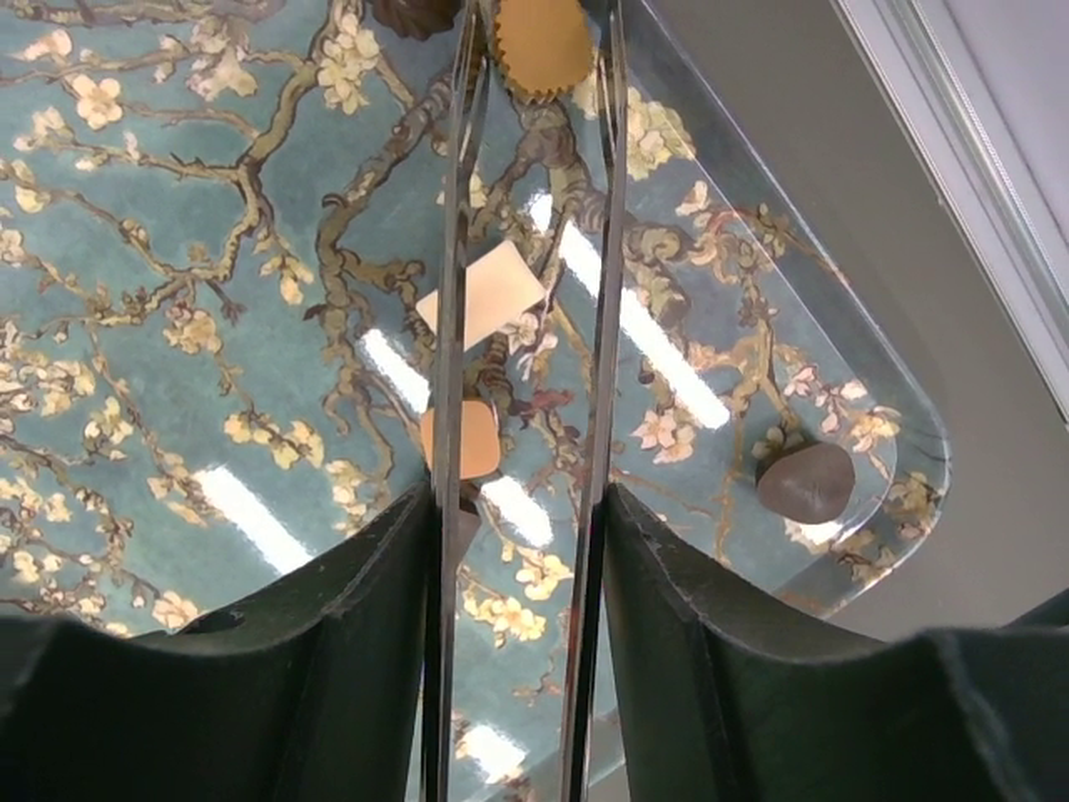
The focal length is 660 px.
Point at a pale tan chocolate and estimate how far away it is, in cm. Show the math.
Location: (543, 45)
Endpoints: (495, 50), (592, 50)
Apparent size = 592 - 495 = 97 px
Real size ~ 2.8 cm
Depth = focal length * real size / apparent size = 660 * 2.8 / 97 = 19.1 cm
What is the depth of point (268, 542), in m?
0.242
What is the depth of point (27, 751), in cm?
3.1
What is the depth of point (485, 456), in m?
0.225
